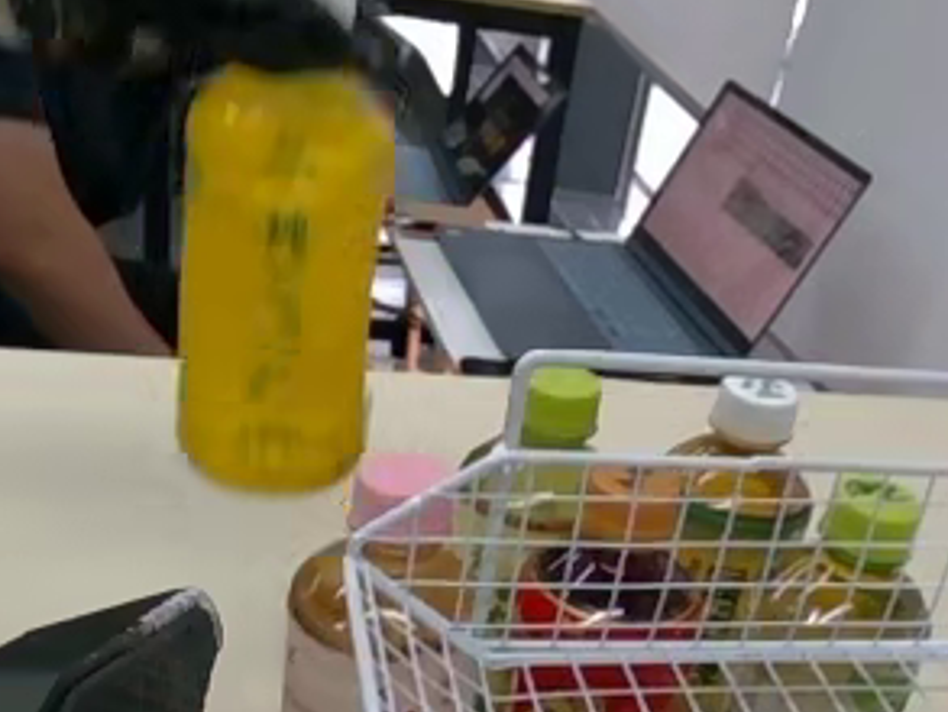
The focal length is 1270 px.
- In a horizontally flipped copy of this photo, which side would the white cap at (755, 409) be on compared with the yellow bottle at (286, 189), right or left? Return JSON.
- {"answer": "left"}
- If a banner gradually covered the image from the top down, which of the white cap at (755, 409) or the yellow bottle at (286, 189) would be hidden first? Return JSON.
- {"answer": "the yellow bottle"}
- Which side of the yellow bottle at (286, 189) is the inner side, facing the white cap at (755, 409), in the image, right or left? Return JSON.
- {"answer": "right"}
